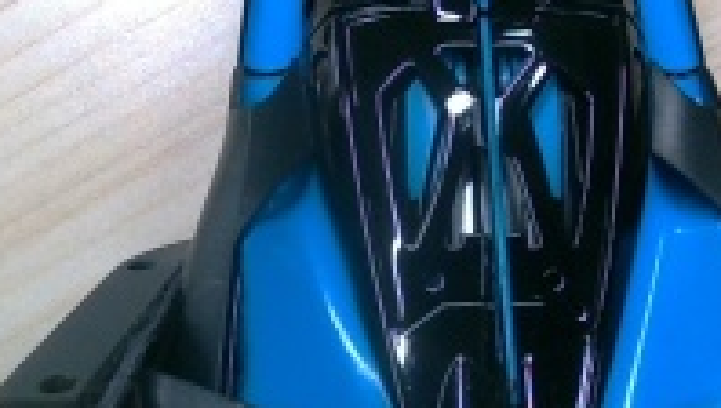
How much further away from here is the spot at pixel (191, 5) than the spot at pixel (358, 173), in cm? Say it as you would aloud. Answer: Seven centimetres
How much further away from here is the spot at pixel (67, 20) than the spot at pixel (424, 373), in cm? Say it as you would aloud. Answer: Eight centimetres
Guess how far the spot at pixel (693, 245) is from the lens. Measure in cm. Say it as you would aloud. Answer: Seven centimetres
From the camera, how far is the spot at pixel (187, 267), in cm? Say it as you would aloud. Answer: Eight centimetres
How far back from the lens is the spot at pixel (172, 333), in cm? Say it as you would aloud. Answer: Eight centimetres
What distance is there between the spot at pixel (172, 333) and the spot at pixel (693, 245), in cm? Say it as you would aloud. Answer: Five centimetres
